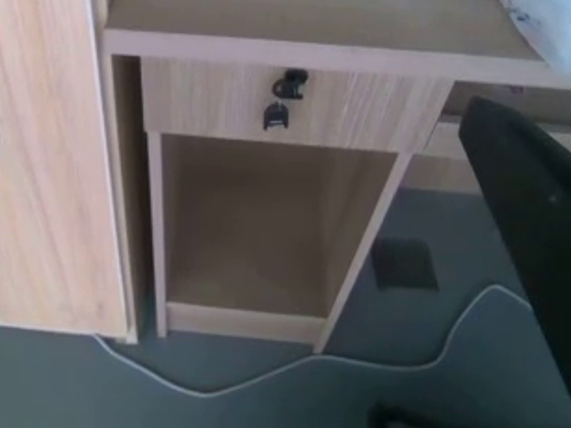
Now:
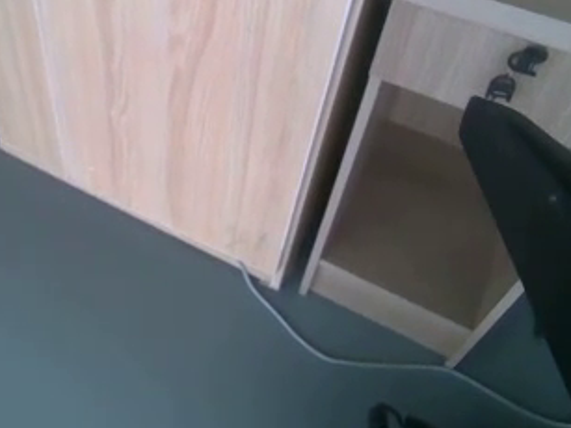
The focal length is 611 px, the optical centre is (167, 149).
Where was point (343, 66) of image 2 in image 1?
[115, 130]
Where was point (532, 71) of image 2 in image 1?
[299, 94]
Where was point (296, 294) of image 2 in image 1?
[157, 339]
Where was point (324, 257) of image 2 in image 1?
[170, 300]
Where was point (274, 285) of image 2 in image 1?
[131, 340]
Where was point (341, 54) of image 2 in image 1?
[108, 121]
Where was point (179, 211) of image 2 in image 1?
[5, 306]
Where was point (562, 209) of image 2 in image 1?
on the gripper
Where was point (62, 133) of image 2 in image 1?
out of view
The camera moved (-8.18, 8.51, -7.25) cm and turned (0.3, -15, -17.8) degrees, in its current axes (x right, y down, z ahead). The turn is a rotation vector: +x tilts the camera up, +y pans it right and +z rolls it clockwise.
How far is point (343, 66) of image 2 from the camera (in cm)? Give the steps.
Same point in image 1: (115, 130)
Lens distortion: small
Without the rotation = (115, 130) rotated by (-0.3, 15, 17.8) degrees = (282, 143)
Disparity in y = 143 - 66 = 77 px
Pixels from centre = 143 - 149 = -6 px
Depth = (focal length * move down - pixels from centre * move ahead) / disparity = (611 * 8.51 - (-6) * (-7.25)) / 77 = (5199.61 - 43.5) / 77 = 5156.11 / 77 = 67.0 cm
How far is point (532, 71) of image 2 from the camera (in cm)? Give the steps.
Same point in image 1: (299, 94)
Lens distortion: small
Without the rotation = (299, 94) rotated by (-0.3, 15, 17.8) degrees = (490, 166)
Disparity in y = 166 - 71 = 95 px
Pixels from centre = 166 - 149 = 17 px
Depth = (focal length * move down - pixels from centre * move ahead) / disparity = (611 * 8.51 - 17 * (-7.25)) / 95 = (5199.61 - (-123.25)) / 95 = 5322.86 / 95 = 56.0 cm
